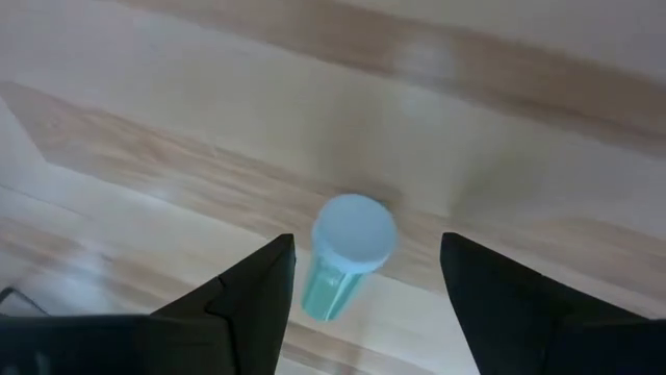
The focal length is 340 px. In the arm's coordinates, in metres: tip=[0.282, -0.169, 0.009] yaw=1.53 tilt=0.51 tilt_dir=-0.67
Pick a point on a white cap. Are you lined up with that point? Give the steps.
White cap: at (343, 259)
Where the gripper would land: (367, 249)
Offset right in the picture ≈ -0.005 m
Offset up in the picture ≈ 0.006 m (measured in the arm's xy plane; from this camera angle, the point appears below the landing spot)
Picture right, in the arm's axes = (cos(yaw), sin(yaw)) = (cos(1.53), sin(1.53)) = (0.041, 0.999)
Picture up, in the arm's axes = (-sin(yaw), cos(yaw)) = (-0.999, 0.041)
Move = offset right × picture right + offset up × picture up = -0.005 × (0.041, 0.999) + 0.006 × (-0.999, 0.041) = (-0.006, -0.005) m
Goal = tip + move = (0.282, -0.169) + (-0.006, -0.005) = (0.276, -0.174) m
Length of the move = √((-0.006)² + (-0.005)²) = 0.008 m
Lined up (within 0.02 m)? 0.008 < 0.02, so yes
